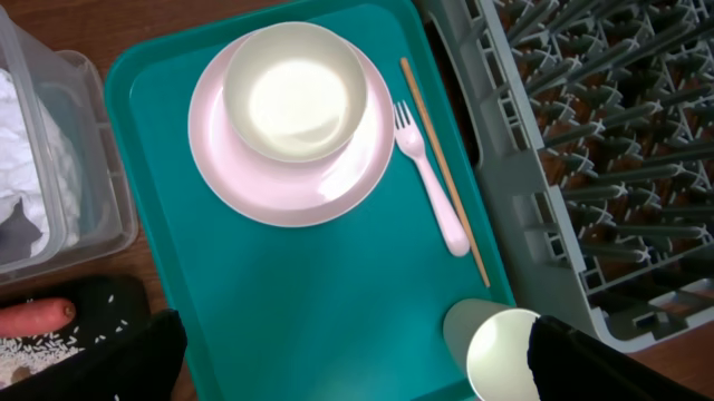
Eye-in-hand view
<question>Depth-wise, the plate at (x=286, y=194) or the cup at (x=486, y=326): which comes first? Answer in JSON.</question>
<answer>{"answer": "cup"}</answer>
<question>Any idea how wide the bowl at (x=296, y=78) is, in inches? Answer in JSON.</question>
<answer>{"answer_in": 5.0}</answer>
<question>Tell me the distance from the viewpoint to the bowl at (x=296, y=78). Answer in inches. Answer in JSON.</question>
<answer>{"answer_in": 13.5}</answer>
